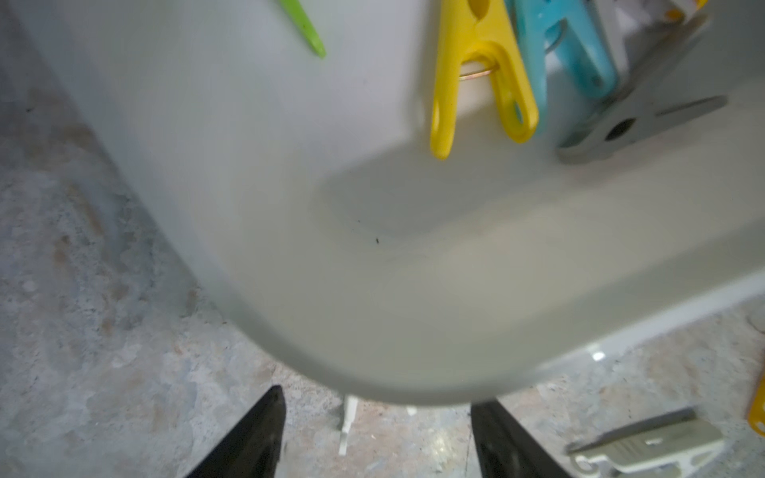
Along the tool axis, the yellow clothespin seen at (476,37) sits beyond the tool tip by 4.5 cm.
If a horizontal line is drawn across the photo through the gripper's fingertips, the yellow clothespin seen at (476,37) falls above it.
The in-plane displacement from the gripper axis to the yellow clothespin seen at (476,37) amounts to 3.3 cm right and 10.5 cm up.
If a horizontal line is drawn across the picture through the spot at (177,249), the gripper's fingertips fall below it.
